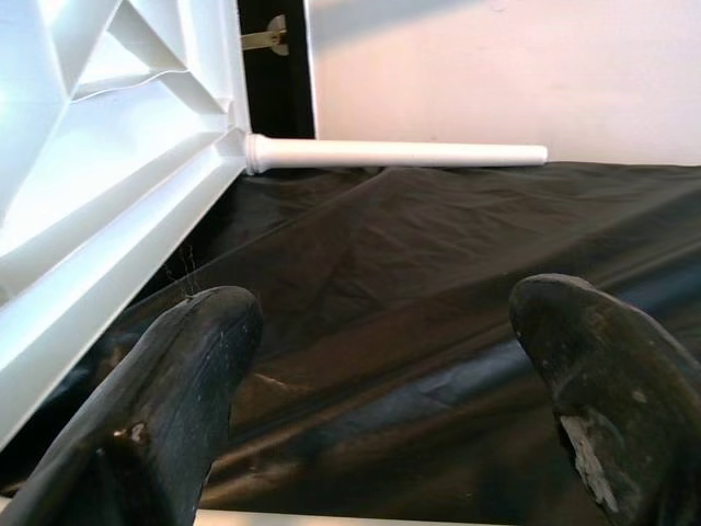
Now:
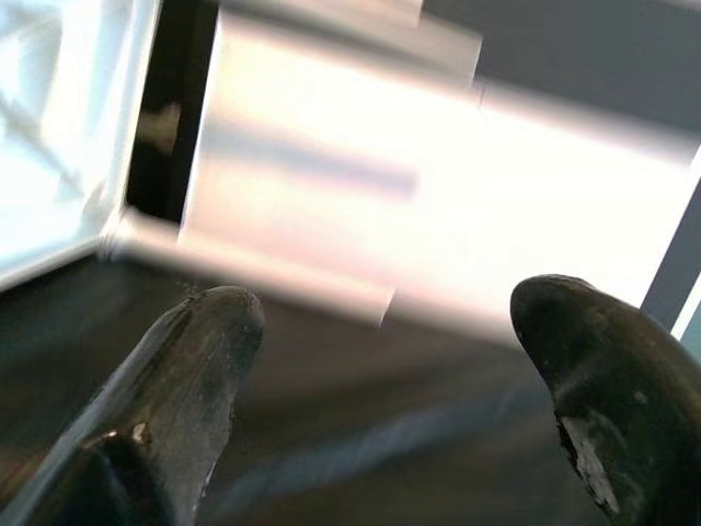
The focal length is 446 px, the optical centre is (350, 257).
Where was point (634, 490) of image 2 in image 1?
on the gripper
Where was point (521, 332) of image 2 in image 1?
on the gripper
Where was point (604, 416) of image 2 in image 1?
on the gripper
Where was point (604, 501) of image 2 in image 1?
on the gripper
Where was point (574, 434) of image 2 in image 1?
on the gripper
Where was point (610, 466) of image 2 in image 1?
on the gripper
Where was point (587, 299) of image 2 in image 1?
on the gripper
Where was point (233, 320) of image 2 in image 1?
on the gripper
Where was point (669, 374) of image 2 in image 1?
on the gripper
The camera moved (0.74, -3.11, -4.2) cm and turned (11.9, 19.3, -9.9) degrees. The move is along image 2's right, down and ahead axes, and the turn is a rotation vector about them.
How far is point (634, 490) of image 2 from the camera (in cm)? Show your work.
Same point in image 1: it moves with the camera, so can't triangulate
Depth ≈ 6.6 cm
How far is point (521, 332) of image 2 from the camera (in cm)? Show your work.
Same point in image 1: it moves with the camera, so can't triangulate
Depth ≈ 9.7 cm
